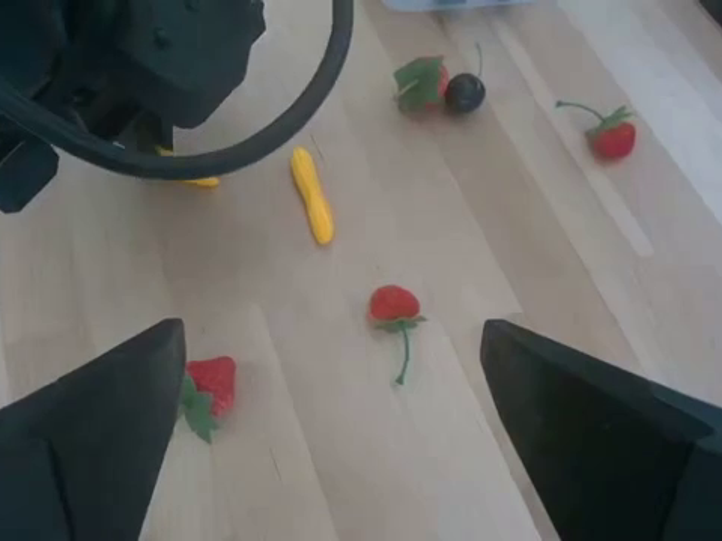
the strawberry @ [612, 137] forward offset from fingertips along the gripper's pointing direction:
218 millimeters
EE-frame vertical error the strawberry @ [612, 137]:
up: 26 millimeters
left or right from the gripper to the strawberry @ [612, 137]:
right
